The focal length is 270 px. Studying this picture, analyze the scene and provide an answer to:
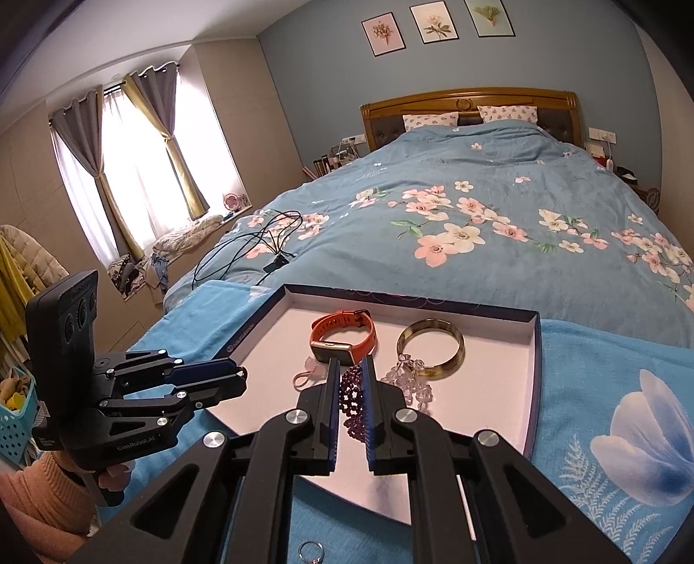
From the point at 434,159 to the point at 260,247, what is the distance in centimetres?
81.4

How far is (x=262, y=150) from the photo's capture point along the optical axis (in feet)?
7.43

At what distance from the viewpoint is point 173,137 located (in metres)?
1.72

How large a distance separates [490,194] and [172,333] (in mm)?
870

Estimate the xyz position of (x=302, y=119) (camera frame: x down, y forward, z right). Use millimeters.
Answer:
(-1895, 2306, -480)

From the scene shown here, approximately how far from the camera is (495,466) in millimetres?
51

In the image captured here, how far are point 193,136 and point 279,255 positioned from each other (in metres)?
2.28

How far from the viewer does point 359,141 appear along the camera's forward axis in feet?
7.21

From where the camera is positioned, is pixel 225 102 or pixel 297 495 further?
pixel 225 102

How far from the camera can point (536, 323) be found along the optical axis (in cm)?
18.9

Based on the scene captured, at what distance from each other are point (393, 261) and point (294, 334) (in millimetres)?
251

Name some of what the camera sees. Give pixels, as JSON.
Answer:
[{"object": "small silver ring", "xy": [311, 551]}]

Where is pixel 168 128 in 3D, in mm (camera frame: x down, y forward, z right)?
(-1597, 1657, -1662)

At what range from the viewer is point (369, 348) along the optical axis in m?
0.25

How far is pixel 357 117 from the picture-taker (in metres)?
2.04

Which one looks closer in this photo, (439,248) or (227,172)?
(439,248)

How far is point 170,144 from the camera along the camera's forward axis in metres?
1.74

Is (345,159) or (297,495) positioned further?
(345,159)
